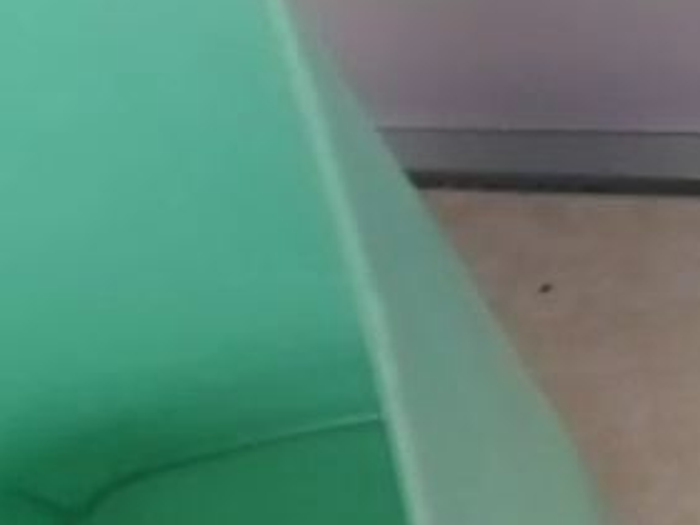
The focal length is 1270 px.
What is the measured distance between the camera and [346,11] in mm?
480

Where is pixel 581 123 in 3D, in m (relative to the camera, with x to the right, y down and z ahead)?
(0.095, -0.057, 0.519)

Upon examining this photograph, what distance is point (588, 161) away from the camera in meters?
0.511

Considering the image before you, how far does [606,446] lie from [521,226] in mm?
98

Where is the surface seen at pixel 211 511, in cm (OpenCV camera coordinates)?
(-4.0, 7.1, 36.2)

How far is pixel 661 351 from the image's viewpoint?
46.1 centimetres

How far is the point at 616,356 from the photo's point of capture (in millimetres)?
465

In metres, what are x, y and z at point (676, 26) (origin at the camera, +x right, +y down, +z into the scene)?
(0.120, -0.087, 0.453)

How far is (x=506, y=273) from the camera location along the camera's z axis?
1.612ft

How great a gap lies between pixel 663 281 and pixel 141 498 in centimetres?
21.6

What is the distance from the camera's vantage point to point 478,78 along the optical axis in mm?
504

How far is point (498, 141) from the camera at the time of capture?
526 mm

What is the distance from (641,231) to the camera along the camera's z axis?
0.486 metres

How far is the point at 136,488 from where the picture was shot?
374 mm
